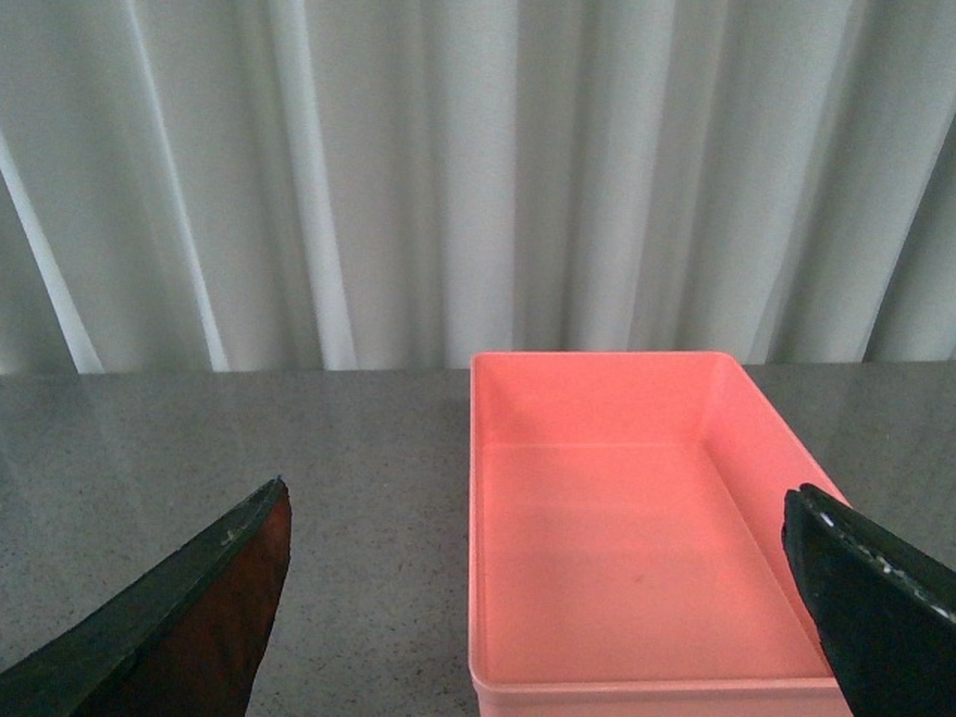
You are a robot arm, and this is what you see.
Estimate the left/right move needed to align the gripper with the pink bin at [632, 590].
=> right: 105 millimeters
Compute the depth of the pink bin at [632, 590] in camera coordinates.
=> 437 millimeters
I'd like to know the vertical offset, gripper frame, from my fingers' line to the pink bin at [632, 590].
=> down: 293 millimeters
